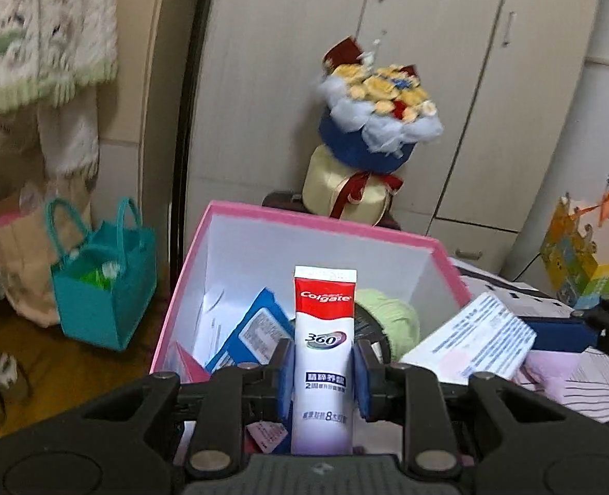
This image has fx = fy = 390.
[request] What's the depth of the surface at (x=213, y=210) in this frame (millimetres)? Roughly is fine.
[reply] Approximately 310 millimetres.
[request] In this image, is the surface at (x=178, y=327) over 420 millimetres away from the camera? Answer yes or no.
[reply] No.
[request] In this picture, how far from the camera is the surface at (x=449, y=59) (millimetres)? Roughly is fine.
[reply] Approximately 855 millimetres.
